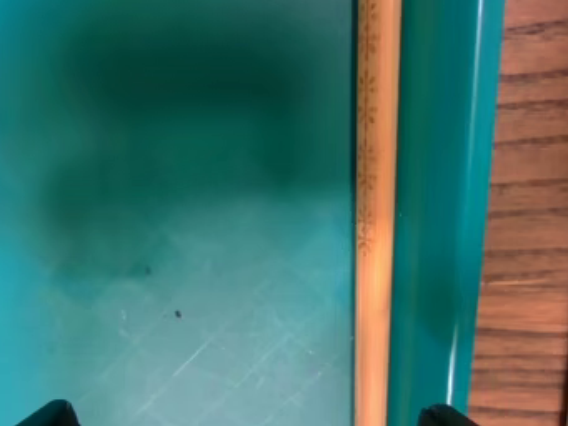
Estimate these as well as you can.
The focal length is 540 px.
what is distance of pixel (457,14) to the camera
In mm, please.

99 millimeters

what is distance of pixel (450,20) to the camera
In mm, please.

100 millimeters

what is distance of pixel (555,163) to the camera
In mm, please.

118 millimeters

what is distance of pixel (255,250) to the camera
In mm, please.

117 millimeters

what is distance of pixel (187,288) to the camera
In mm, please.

120 millimeters

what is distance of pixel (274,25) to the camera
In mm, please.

102 millimeters

